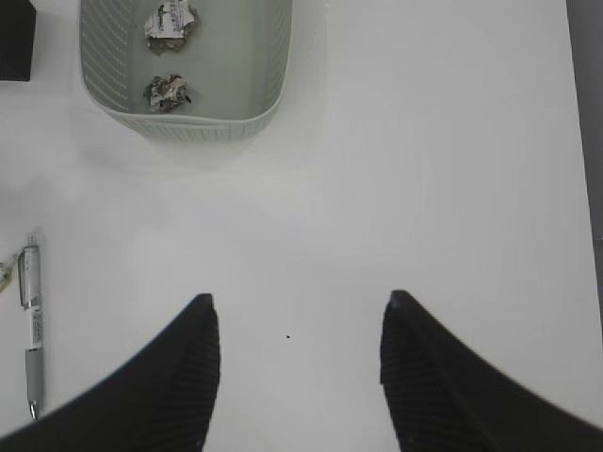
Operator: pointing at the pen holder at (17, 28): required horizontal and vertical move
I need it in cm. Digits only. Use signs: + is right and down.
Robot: -23.6, -4.8
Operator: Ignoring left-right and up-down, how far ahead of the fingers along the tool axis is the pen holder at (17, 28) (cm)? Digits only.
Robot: 33.5
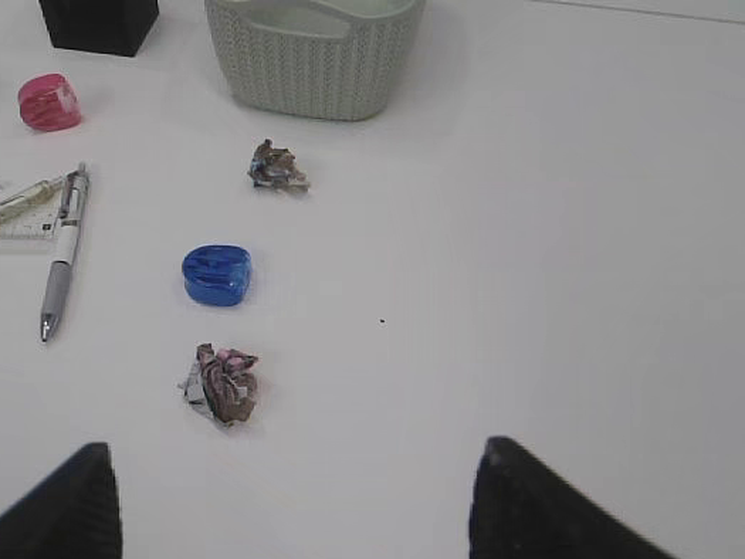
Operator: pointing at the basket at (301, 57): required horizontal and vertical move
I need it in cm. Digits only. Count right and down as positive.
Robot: 1.4, -3.5
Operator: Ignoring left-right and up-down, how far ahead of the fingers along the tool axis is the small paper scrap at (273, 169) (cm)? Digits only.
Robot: 36.6
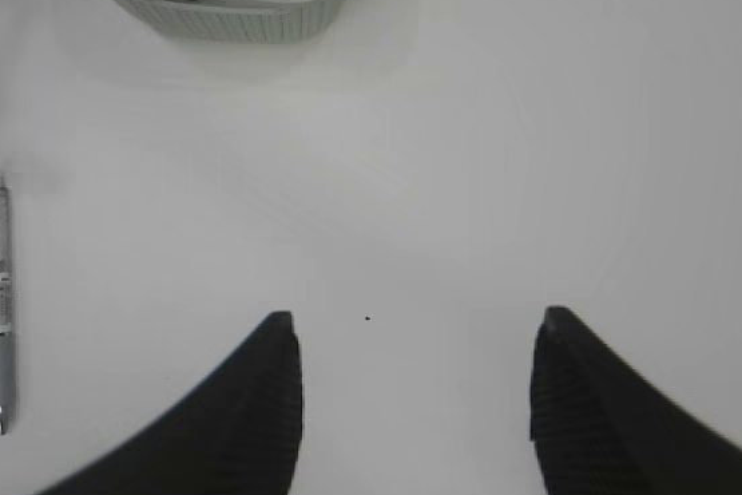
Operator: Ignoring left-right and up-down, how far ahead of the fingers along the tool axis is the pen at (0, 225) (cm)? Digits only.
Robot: 24.9
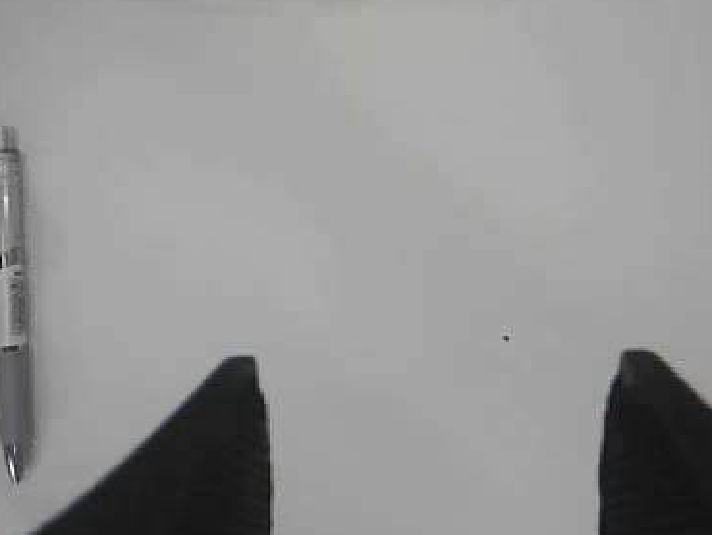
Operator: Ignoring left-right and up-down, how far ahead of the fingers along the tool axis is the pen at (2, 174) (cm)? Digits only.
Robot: 27.8
